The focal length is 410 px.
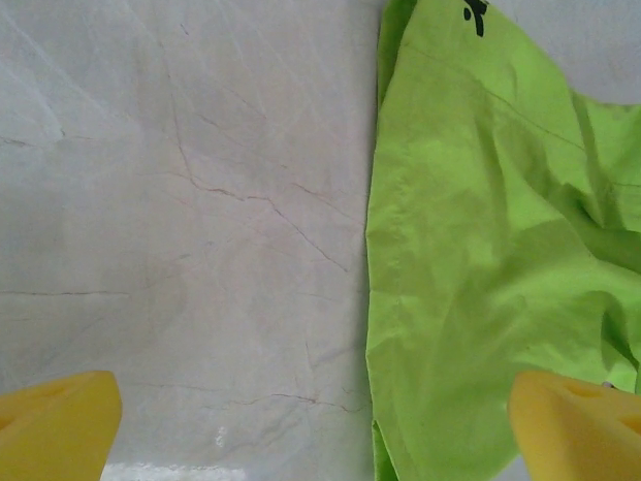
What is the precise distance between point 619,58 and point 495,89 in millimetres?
284

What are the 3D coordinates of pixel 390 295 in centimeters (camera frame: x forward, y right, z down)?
(22.3, 3.8, 3.0)

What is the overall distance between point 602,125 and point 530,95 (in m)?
0.100

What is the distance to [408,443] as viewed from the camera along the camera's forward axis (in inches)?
9.11

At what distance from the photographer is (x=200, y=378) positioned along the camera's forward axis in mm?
166

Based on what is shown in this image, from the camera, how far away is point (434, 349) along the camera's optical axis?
246 millimetres

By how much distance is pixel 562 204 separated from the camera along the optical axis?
32.3 cm

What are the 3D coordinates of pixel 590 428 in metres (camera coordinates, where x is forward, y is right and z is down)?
(0.069, 0.046, 0.032)

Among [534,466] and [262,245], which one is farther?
[262,245]

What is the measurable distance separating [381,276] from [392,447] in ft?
0.299

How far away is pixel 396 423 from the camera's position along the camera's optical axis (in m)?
0.225

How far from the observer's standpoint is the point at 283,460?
0.630 ft

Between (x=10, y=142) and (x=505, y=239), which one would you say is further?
(x=505, y=239)

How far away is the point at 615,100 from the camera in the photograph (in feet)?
1.412

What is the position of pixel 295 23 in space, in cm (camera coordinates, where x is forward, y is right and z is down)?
(18.8, -1.2, -10.1)

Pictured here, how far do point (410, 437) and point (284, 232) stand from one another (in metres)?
0.143

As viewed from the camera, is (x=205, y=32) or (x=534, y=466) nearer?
(x=534, y=466)

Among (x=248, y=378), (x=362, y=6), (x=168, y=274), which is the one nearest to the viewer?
(x=168, y=274)

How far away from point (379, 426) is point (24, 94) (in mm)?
209

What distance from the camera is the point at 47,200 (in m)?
0.132

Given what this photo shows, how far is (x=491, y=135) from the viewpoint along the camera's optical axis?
26.8 centimetres

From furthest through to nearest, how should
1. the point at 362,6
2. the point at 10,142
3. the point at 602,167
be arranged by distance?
the point at 602,167 → the point at 362,6 → the point at 10,142

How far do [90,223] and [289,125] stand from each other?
0.095m
